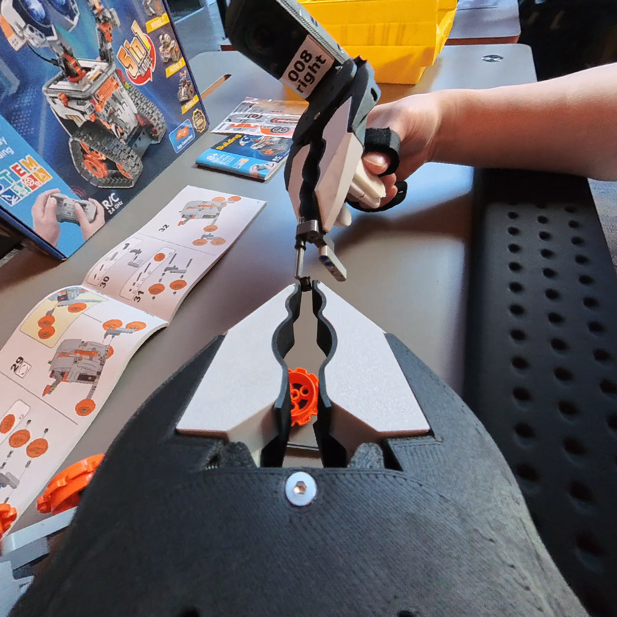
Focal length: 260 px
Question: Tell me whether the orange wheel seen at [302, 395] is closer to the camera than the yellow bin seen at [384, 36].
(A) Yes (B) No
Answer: A

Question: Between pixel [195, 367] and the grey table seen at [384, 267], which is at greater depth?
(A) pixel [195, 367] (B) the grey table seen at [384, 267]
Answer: B

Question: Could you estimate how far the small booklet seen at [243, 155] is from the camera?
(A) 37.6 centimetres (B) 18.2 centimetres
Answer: A

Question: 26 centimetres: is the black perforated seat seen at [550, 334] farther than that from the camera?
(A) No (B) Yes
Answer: A

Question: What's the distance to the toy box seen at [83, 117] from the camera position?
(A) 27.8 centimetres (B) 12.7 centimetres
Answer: A

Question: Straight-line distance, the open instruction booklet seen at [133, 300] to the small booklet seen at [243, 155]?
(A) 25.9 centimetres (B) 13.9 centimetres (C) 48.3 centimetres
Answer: A

